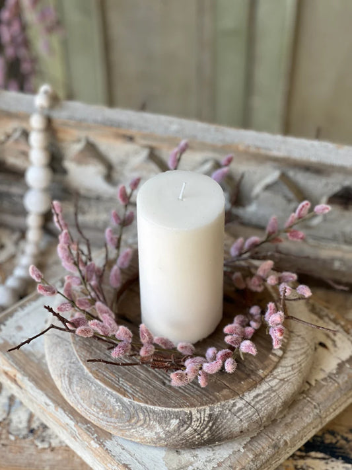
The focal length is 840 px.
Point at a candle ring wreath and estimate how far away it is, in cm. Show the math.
Position in the image: (151, 350)
Opposite edges: (37, 291), (310, 291)
Span in pixels = 310 − 37 = 273 px
Actual span ≈ 25.1 cm
Distance = focal length × actual span ÷ span in pixels = 840 × 25.1 ÷ 273 = 77.2 cm
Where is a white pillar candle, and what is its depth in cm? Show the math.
Position in the image: (180, 254)
Opposite edges: (179, 170), (181, 340)
Span in pixels = √((181 − 179)² + (340 − 170)²) = 170 px
Actual span ≈ 14.4 cm
Distance = focal length × actual span ÷ span in pixels = 840 × 14.4 ÷ 170 = 71.2 cm
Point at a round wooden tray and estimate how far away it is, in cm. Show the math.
Position in the image: (189, 404)
Opposite edges: (59, 388), (304, 378)
Span in pixels = √((304 − 59)² + (388 − 378)²) = 245 px
Actual span ≈ 21.5 cm
Distance = focal length × actual span ÷ span in pixels = 840 × 21.5 ÷ 245 = 73.7 cm
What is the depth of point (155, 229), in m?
0.690
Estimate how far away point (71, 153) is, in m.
0.974
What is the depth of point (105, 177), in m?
0.979
